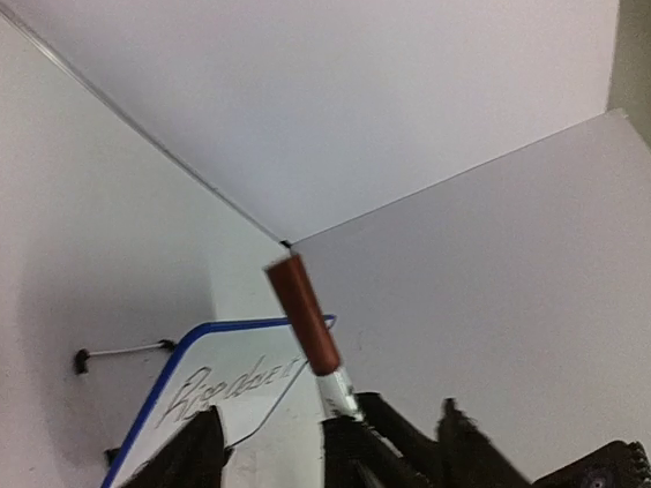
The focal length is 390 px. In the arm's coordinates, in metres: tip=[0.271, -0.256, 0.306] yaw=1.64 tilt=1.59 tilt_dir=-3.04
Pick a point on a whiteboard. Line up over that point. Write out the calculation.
Whiteboard: pixel (216, 358)
Where the gripper would land: left of the image
Error right in the image ≈ 0.057 m
Error up in the image ≈ 0.135 m
Image right, in the arm's axes = (cos(yaw), sin(yaw)) = (cos(1.64), sin(1.64)) = (-0.069, 0.998)
Image up, in the arm's axes = (-sin(yaw), cos(yaw)) = (-0.998, -0.069)
Move = error right × image right + error up × image up = 0.057 × (-0.069, 0.998) + 0.135 × (-0.998, -0.069) = (-0.139, 0.048) m
New position = tip + move = (0.271, -0.256) + (-0.139, 0.048) = (0.132, -0.208) m
Distance to move = √((-0.139)² + 0.048²) = 0.147 m
Already lined up (within 0.02 m)? 0.147 ≥ 0.02, so no
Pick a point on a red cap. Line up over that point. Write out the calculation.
Red cap: pixel (302, 312)
Where the gripper would land: left of the image
Error right in the image ≈ -0.017 m (measured parallel to the ground, though from here the point appears right of the landing spot)
Error up in the image ≈ 0.034 m
Image right, in the arm's axes = (cos(yaw), sin(yaw)) = (cos(1.64), sin(1.64)) = (-0.069, 0.998)
Image up, in the arm's axes = (-sin(yaw), cos(yaw)) = (-0.998, -0.069)
Move = error right × image right + error up × image up = -0.017 × (-0.069, 0.998) + 0.034 × (-0.998, -0.069) = (-0.033, -0.019) m
New position = tip + move = (0.271, -0.256) + (-0.033, -0.019) = (0.238, -0.275) m
Distance to move = √((-0.033)² + (-0.019)²) = 0.038 m
Already lined up (within 0.02 m)? 0.038 ≥ 0.02, so no
